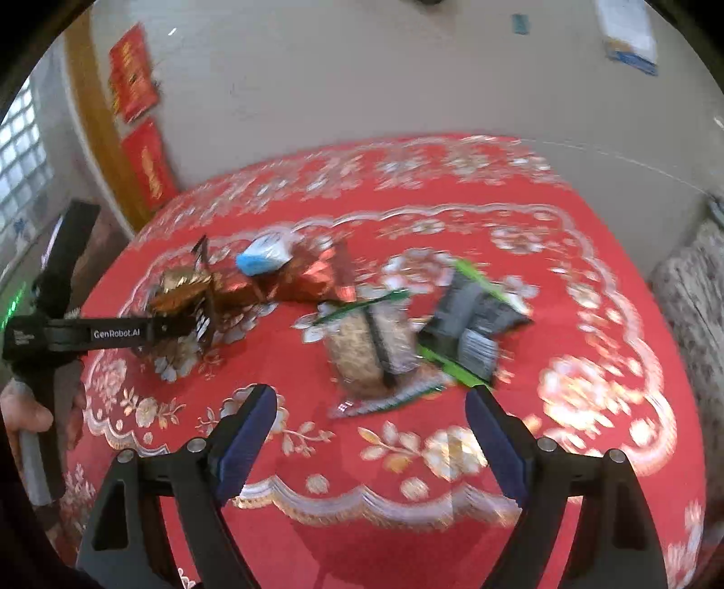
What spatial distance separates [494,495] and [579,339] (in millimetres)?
117

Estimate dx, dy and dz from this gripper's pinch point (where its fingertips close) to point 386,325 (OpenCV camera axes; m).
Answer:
(0.009, -0.028, 0.029)

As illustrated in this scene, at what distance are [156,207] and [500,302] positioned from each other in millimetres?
901

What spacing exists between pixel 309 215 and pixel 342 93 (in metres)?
0.331

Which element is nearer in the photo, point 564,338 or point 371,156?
point 564,338

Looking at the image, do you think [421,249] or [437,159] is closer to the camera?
[421,249]

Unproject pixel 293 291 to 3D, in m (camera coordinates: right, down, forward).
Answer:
(-0.058, -0.015, 0.207)

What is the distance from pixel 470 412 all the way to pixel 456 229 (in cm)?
18.9

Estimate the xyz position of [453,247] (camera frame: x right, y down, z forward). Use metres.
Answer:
(0.073, -0.056, 0.230)

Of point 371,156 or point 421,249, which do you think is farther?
point 371,156

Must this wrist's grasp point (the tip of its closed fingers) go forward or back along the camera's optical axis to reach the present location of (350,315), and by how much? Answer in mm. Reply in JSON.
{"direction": "forward", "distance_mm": 41}

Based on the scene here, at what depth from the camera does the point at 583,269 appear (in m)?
0.186

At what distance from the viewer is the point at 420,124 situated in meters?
0.457

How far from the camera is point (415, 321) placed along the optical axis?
0.186m

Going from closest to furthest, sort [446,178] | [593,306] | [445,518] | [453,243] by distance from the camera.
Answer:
[445,518] → [593,306] → [453,243] → [446,178]

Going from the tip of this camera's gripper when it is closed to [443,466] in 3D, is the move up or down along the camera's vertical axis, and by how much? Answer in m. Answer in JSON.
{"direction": "down", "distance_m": 0.043}

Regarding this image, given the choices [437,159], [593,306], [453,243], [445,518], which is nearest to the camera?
[445,518]

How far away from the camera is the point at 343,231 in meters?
0.272

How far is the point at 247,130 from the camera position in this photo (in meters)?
0.478

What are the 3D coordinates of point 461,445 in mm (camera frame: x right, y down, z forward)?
(49, 70, 129)

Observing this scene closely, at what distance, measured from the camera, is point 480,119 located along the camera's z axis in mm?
427

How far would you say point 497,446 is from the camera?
0.078m

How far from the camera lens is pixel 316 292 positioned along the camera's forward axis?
19.6cm

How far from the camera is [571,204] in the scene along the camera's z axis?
0.251 metres

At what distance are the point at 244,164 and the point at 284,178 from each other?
23.0 centimetres

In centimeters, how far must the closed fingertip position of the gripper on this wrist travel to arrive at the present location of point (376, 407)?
2.2

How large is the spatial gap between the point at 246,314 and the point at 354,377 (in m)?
0.127
